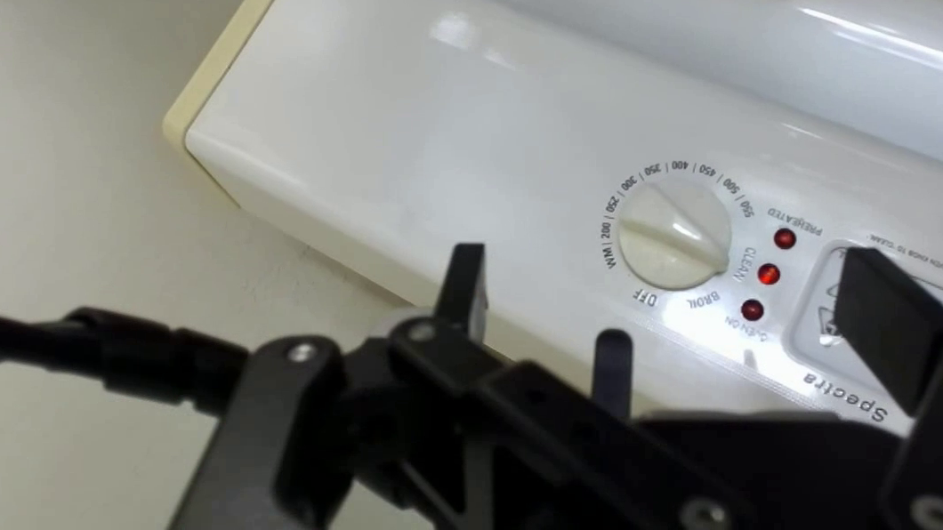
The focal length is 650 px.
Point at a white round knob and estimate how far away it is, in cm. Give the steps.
Location: (675, 228)
Edges: (617, 234), (730, 234)
Apparent size = 730 − 617 = 113 px
Real size ≈ 5.1 cm
Distance from the camera = focal length × real size / apparent size = 650 × 5.1 / 113 = 29.3 cm
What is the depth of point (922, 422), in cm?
8.8
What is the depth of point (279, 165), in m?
0.36
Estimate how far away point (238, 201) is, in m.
0.42
